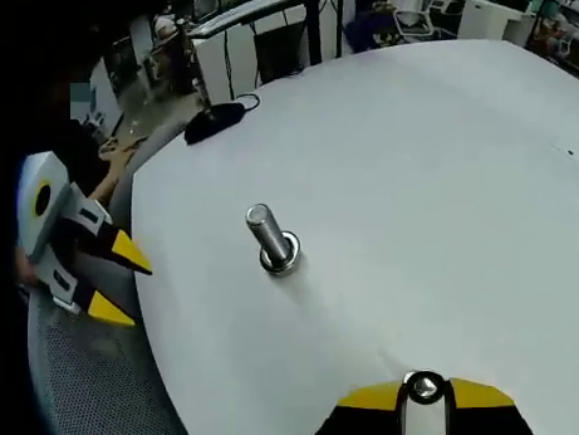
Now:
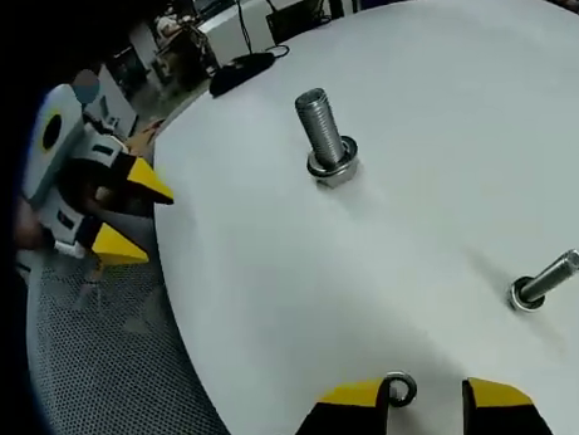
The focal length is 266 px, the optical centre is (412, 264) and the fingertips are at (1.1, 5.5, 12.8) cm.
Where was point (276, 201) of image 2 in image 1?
[238, 282]
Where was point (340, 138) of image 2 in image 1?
[286, 237]
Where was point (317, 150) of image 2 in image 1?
[266, 248]
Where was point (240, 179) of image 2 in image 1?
[208, 251]
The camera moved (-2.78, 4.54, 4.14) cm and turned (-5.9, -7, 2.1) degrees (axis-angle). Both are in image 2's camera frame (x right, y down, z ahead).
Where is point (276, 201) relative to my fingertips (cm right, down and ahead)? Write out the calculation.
In image 1: (238, 282)
Lens distortion: too large to triangulate
Estimated depth ≈ 17.4 cm
Right of the camera ≈ -10.0 cm
Down from the camera ≈ -4.6 cm
From the fingertips = (right, down, depth) - fingertips = (-10.0, -4.6, 17.4) - (1.1, 5.5, 12.8) = (-11.1, -10.1, 4.6) cm
Between the fingers? no
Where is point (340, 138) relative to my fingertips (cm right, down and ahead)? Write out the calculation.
In image 1: (286, 237)
Lens distortion: too large to triangulate
Estimated depth ≈ 15.4 cm
Right of the camera ≈ -4.7 cm
Down from the camera ≈ -8.1 cm
From the fingertips = (right, down, depth) - fingertips = (-4.7, -8.1, 15.4) - (1.1, 5.5, 12.8) = (-5.8, -13.6, 2.6) cm
Between the fingers? no
